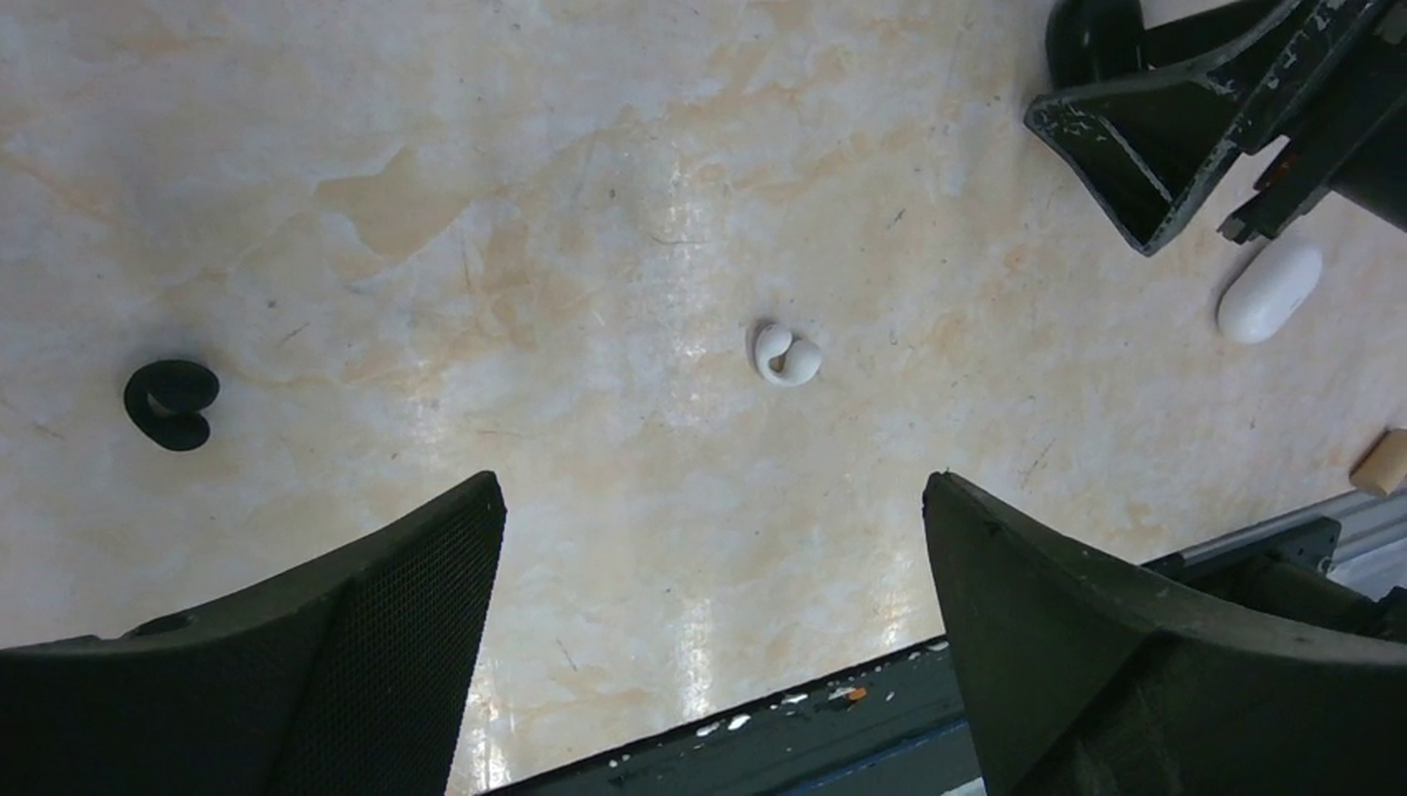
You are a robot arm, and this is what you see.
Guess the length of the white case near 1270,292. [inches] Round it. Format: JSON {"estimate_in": 3}
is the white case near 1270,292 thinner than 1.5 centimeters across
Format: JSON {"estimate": false}
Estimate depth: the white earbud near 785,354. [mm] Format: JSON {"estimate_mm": 288}
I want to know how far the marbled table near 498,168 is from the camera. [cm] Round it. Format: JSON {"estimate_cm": 23}
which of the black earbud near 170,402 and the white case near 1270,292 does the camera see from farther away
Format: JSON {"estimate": "white case"}
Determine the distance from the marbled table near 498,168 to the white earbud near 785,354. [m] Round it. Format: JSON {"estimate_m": 0.13}
